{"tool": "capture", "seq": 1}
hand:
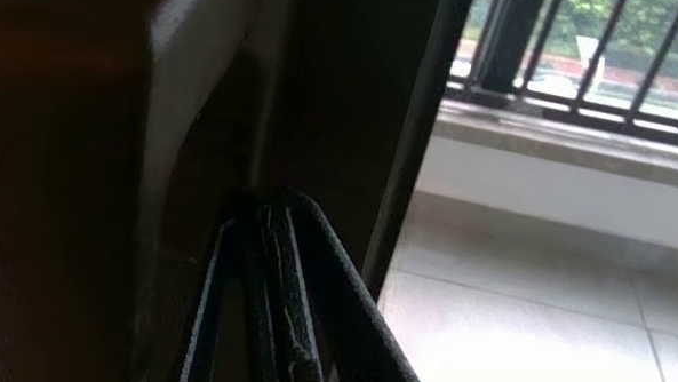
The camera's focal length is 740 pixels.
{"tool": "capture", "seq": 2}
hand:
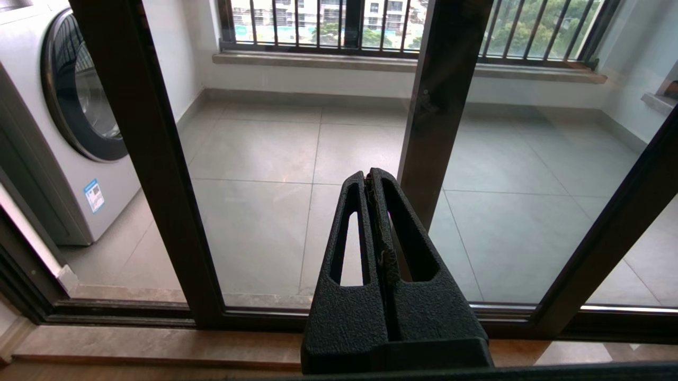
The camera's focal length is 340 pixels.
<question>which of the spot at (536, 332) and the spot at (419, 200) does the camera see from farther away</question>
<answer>the spot at (536, 332)</answer>
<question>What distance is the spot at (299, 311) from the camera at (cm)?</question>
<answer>92 cm</answer>
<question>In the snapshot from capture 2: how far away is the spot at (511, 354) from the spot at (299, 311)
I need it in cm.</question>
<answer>54 cm</answer>
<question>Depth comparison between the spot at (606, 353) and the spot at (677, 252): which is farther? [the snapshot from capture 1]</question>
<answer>the spot at (677, 252)</answer>
